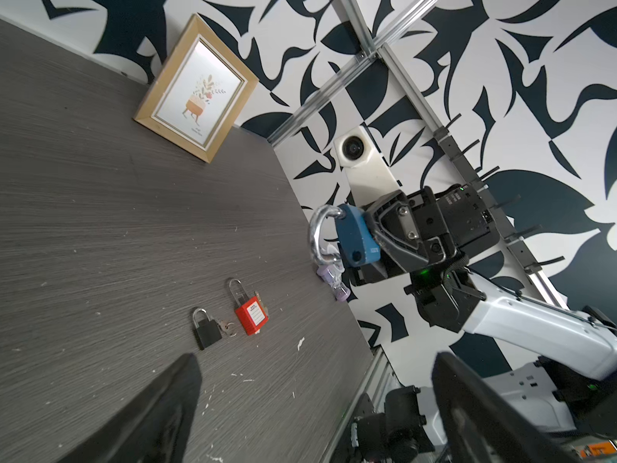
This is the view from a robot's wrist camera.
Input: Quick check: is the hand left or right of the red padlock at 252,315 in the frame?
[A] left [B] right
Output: [B]
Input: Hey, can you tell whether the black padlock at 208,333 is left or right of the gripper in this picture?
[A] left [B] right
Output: [A]
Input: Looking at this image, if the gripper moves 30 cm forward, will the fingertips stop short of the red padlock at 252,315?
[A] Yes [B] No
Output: [B]
